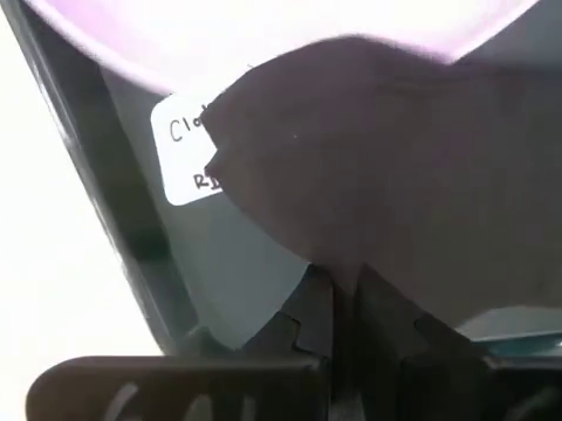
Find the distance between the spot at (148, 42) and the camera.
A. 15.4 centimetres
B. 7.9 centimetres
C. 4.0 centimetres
A.

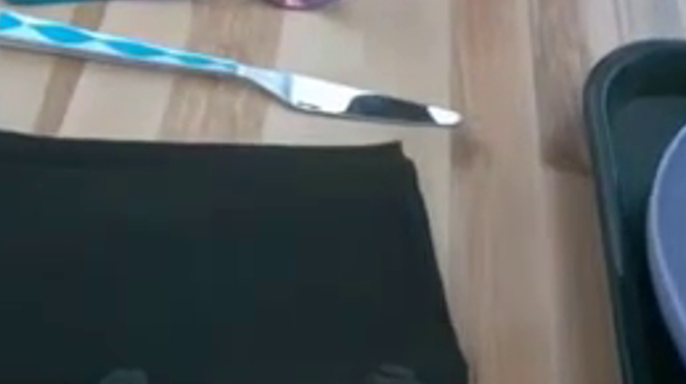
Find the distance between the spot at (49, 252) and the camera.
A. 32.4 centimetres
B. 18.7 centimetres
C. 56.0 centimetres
A.

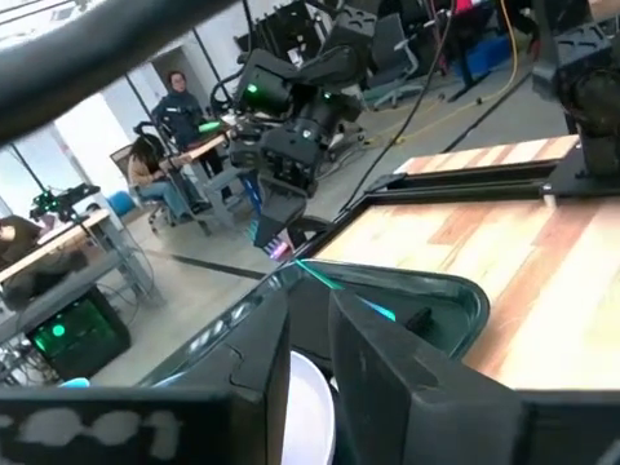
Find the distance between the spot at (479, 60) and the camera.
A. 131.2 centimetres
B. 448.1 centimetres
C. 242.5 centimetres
B.

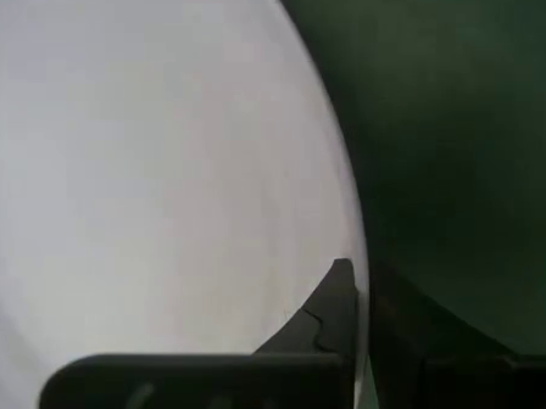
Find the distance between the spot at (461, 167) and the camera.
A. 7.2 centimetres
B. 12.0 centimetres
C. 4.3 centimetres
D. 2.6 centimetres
B.

